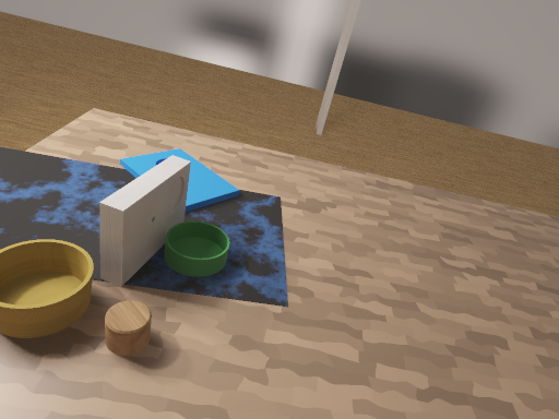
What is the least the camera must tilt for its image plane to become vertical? 31°
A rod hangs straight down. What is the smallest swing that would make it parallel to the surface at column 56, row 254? 5°
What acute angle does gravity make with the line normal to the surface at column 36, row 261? 85°
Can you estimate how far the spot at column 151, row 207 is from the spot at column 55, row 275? 10.9 centimeters
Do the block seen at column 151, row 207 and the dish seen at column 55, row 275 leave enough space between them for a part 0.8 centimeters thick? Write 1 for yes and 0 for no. 1
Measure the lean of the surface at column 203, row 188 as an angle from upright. 90°
